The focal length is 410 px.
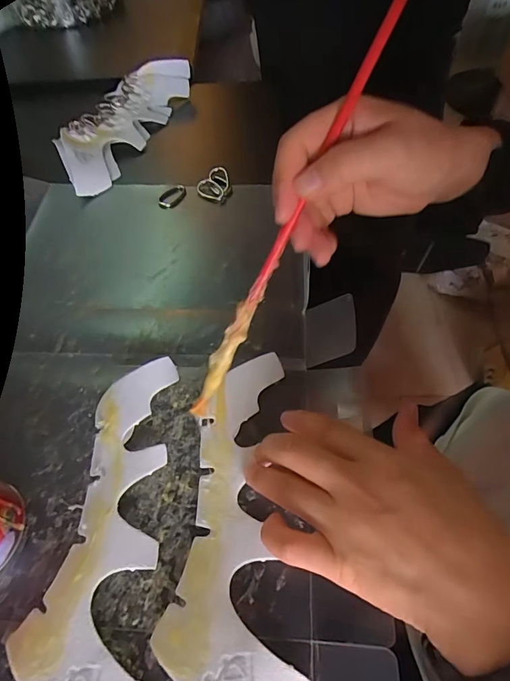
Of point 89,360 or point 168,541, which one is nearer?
point 168,541

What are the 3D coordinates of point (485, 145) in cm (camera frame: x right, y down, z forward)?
(13.2, -11.1, 23.5)

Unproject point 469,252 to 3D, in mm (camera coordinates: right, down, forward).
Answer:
(150, -62, 288)

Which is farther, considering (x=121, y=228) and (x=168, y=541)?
(x=121, y=228)

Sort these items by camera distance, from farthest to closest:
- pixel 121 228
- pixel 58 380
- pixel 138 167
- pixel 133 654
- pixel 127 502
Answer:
pixel 138 167 → pixel 121 228 → pixel 58 380 → pixel 127 502 → pixel 133 654

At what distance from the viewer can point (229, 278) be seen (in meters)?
0.359

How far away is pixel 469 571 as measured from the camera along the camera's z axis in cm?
17.4

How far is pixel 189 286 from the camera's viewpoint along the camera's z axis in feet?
1.167

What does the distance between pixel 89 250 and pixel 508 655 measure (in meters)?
0.398

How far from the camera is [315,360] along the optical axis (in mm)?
310

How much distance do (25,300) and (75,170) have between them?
15.8 centimetres

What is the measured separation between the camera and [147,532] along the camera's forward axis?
0.252 meters

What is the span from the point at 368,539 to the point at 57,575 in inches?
7.07

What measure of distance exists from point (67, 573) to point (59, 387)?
0.128m

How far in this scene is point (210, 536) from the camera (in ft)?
0.802

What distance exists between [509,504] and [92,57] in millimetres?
799

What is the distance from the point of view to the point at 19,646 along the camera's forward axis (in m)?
0.219

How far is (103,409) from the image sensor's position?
0.955 feet

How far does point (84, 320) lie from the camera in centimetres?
34.3

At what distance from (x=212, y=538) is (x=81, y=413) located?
130 mm

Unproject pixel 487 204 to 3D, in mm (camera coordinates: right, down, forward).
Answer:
(149, -87, 264)

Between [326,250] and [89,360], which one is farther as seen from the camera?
[89,360]

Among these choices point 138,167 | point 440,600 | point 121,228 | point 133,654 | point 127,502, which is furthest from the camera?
point 138,167
